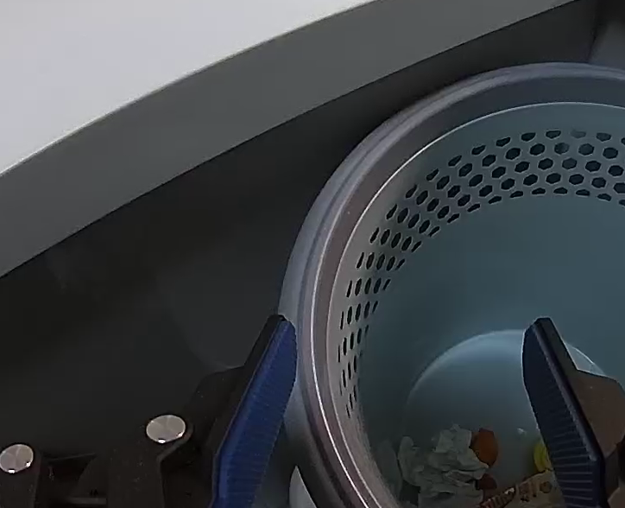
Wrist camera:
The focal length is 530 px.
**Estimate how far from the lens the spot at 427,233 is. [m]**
The depth is 0.289 metres.

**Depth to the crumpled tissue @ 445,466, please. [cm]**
Around 35.7 centimetres.

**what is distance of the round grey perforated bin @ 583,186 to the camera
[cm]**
Roughly 28.4 centimetres.

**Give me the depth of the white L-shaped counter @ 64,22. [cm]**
Maybe 18.6 centimetres.

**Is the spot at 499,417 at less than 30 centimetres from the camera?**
no

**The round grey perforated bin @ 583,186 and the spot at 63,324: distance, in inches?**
Estimated: 11.2 inches.

